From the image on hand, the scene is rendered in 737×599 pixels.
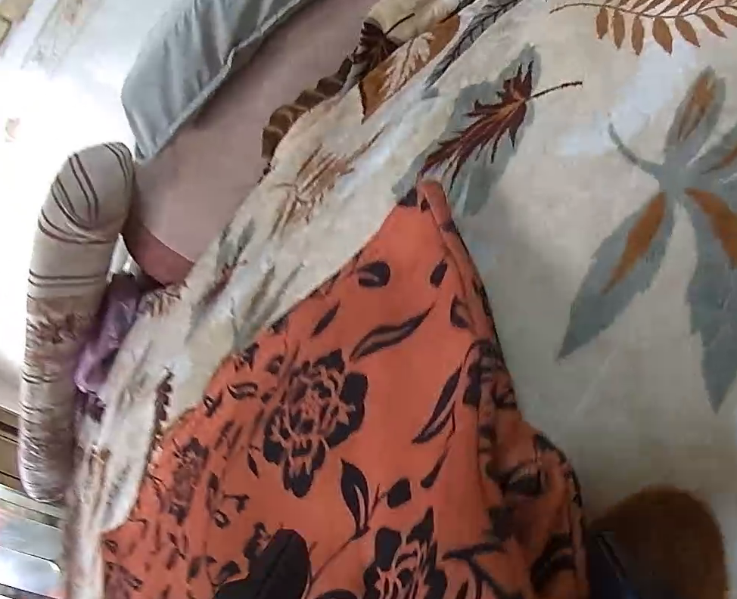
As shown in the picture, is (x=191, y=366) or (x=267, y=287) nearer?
(x=267, y=287)

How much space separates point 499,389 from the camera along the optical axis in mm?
144

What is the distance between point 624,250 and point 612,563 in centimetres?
12.5

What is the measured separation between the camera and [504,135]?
272 mm

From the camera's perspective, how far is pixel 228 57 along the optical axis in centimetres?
52.9

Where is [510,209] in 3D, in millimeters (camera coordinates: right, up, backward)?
(71, 48, -229)

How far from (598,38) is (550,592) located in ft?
1.07

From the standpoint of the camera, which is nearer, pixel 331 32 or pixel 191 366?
pixel 191 366

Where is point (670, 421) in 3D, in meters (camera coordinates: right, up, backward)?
(0.092, -0.034, -0.116)

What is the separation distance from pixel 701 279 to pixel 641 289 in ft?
0.08

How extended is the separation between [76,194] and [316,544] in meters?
0.62

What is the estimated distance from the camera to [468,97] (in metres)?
0.33

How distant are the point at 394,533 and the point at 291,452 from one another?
0.09m

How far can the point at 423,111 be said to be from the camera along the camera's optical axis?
0.37 metres

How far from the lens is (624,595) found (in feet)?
0.22

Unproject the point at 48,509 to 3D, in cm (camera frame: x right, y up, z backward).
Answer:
(-98.9, -53.1, -104.0)

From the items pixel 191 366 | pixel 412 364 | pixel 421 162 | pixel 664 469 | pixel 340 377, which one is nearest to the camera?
pixel 664 469

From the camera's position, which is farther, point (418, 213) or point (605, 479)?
point (418, 213)

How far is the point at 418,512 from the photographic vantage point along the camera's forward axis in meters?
0.14

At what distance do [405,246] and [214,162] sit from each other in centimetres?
51.6

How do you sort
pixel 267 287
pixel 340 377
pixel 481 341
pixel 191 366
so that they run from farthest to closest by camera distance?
pixel 191 366 > pixel 267 287 > pixel 340 377 > pixel 481 341

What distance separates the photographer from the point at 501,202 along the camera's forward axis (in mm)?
239

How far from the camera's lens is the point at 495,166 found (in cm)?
25.9
